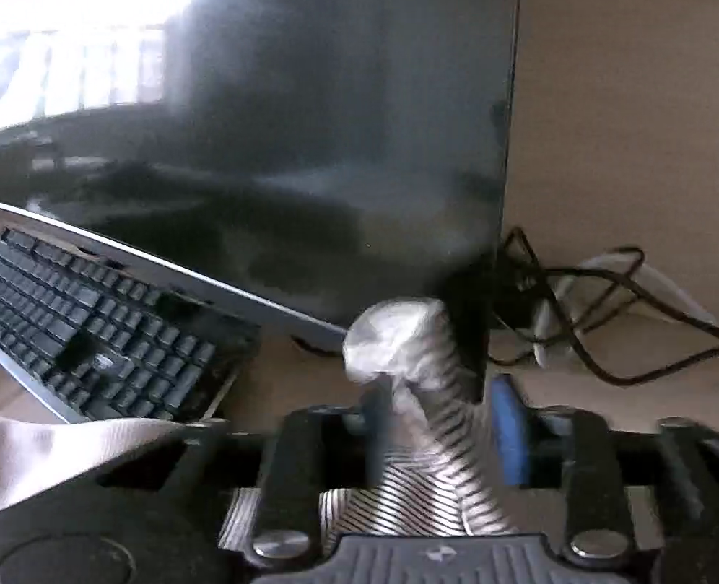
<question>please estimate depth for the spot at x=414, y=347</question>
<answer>The spot at x=414, y=347 is at a depth of 15.0 centimeters.</answer>
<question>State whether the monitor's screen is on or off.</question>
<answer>The monitor's screen looks off, showing only dark glass with reflections.</answer>
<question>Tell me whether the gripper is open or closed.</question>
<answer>The gripper is open, with a gap between its fingers.</answer>
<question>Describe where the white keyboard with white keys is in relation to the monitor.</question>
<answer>The keyboard's keys are black, not white, and it sits in front of the monitor on the left.</answer>
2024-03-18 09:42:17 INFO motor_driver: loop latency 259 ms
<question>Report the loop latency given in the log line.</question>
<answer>The loop latency is 259 ms.</answer>
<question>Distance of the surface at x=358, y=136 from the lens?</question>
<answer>The camera depth at the surface at x=358, y=136 is 22.7 centimeters.</answer>
